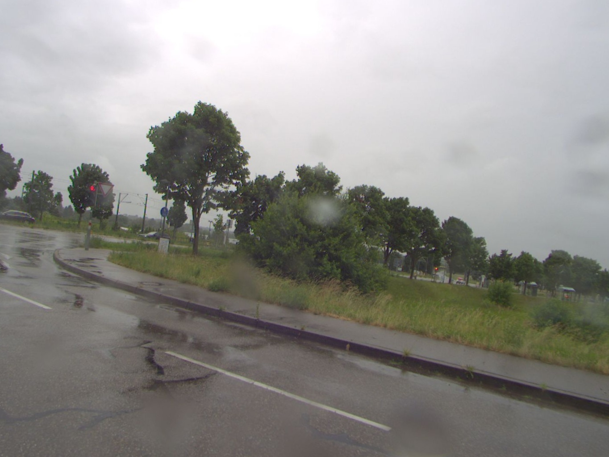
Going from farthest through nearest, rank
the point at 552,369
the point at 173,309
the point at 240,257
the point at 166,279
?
the point at 240,257 → the point at 166,279 → the point at 173,309 → the point at 552,369

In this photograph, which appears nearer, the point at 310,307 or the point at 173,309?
the point at 173,309

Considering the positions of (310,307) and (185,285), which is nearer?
(310,307)

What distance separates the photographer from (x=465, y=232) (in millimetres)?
78107

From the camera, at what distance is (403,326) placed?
382 inches

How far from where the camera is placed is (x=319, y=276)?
878 inches

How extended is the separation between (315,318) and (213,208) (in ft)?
69.7

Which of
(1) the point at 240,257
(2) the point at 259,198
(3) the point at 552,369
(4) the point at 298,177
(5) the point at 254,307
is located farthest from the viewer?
(4) the point at 298,177

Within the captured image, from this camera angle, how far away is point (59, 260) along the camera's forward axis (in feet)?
50.6

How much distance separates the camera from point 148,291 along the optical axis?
10.7 metres

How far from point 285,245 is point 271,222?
5.51 feet

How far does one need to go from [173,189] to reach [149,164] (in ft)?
6.68

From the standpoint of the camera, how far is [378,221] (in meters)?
47.8

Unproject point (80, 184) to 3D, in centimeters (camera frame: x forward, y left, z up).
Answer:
(5891, 3064, 583)

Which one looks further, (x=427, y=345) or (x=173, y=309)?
(x=173, y=309)

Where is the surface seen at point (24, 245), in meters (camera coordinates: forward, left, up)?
(21.34, 14.02, -0.78)

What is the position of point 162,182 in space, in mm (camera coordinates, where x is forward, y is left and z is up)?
(27482, 8987, 2757)

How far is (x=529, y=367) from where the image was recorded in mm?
7722

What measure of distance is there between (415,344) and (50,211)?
7594cm

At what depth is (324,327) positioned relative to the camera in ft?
29.2

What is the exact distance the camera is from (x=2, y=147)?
52747 millimetres

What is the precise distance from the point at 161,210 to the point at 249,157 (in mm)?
6674

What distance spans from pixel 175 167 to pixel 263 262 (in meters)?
7.82
